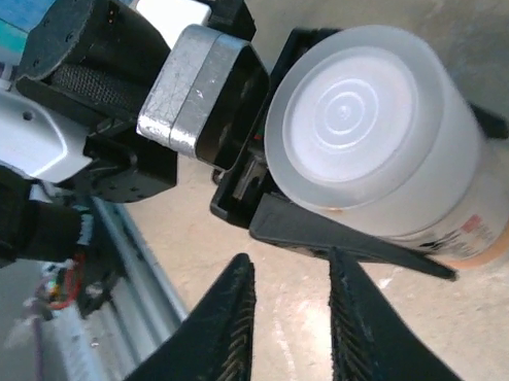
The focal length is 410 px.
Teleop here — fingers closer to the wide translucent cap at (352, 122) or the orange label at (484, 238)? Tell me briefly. It's the wide translucent cap.
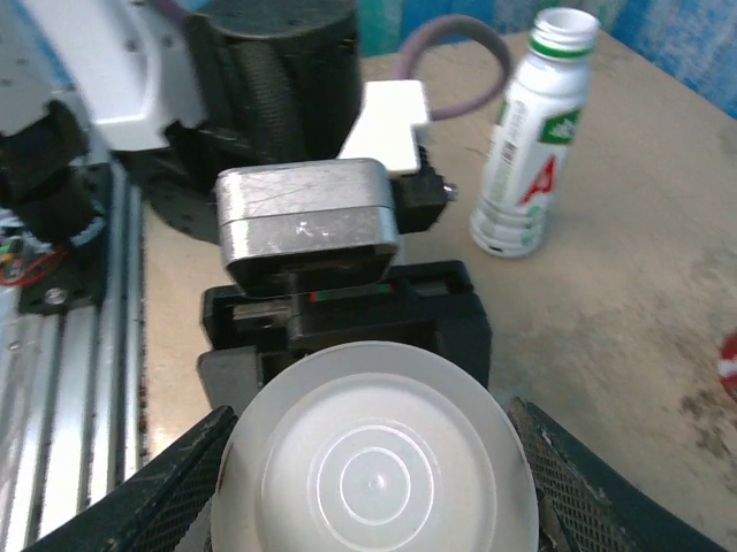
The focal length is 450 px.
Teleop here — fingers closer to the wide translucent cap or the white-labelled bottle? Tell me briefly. It's the wide translucent cap.
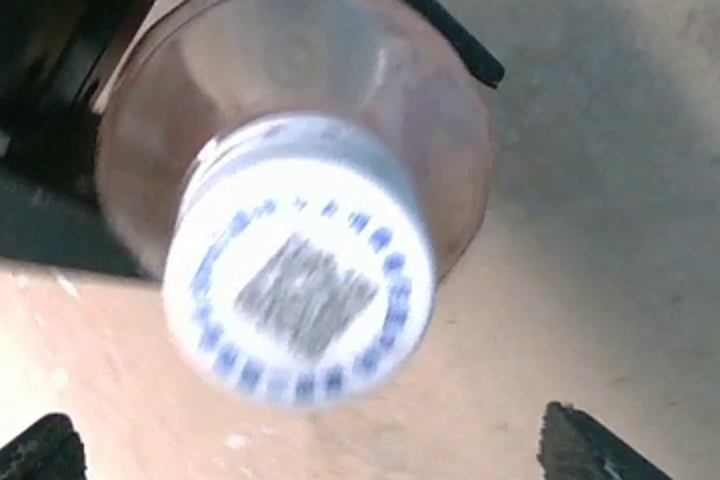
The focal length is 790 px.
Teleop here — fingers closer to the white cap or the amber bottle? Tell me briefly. It's the white cap.
